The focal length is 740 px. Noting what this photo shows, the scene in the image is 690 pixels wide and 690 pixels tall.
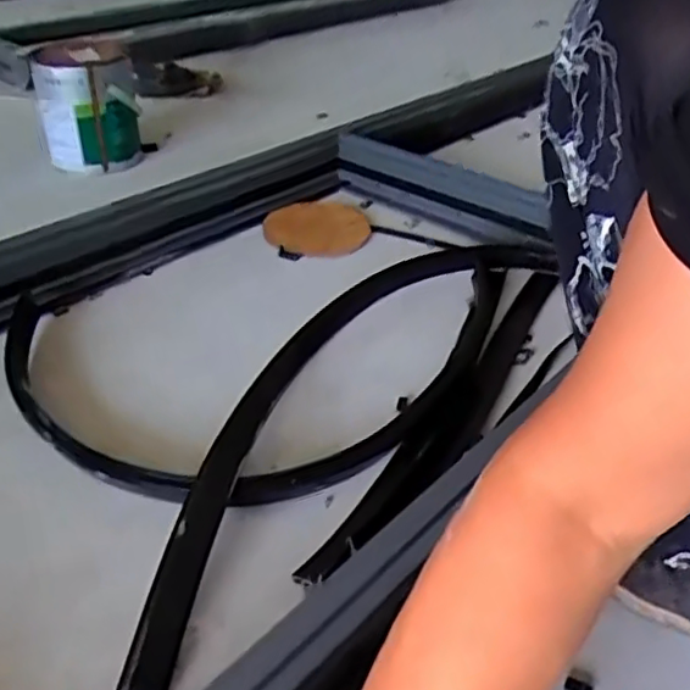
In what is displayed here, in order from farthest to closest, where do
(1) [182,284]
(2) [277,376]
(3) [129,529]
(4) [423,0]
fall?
(4) [423,0], (1) [182,284], (2) [277,376], (3) [129,529]

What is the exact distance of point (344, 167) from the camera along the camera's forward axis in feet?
3.694

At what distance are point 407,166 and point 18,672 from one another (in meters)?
0.840

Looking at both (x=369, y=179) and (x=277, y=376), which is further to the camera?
(x=369, y=179)

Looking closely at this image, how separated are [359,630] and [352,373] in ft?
1.184

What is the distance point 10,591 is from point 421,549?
0.299 meters

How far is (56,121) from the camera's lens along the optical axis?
44.53 inches

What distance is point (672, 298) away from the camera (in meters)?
0.266

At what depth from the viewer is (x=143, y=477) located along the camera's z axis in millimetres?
614

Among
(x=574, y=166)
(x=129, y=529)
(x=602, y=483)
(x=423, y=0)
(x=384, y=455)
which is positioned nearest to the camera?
(x=602, y=483)

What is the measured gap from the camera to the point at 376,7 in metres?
2.310

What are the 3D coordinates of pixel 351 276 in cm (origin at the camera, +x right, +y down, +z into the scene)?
(1.0, -10.0, 107.2)

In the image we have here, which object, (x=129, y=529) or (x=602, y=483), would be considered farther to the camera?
(x=129, y=529)

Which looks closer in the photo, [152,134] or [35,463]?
[35,463]

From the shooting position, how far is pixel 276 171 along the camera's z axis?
1.092m

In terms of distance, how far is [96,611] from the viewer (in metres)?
0.532

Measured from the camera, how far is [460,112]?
53.72 inches

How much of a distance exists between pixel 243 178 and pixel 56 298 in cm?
32.5

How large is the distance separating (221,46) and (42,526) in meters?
1.490

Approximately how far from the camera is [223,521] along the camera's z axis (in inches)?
23.40

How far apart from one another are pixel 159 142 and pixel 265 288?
0.501m

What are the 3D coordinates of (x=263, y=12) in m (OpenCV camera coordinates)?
(-0.223, -0.914, 2.025)

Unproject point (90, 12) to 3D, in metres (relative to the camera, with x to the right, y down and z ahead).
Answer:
(-0.693, -0.906, 2.002)
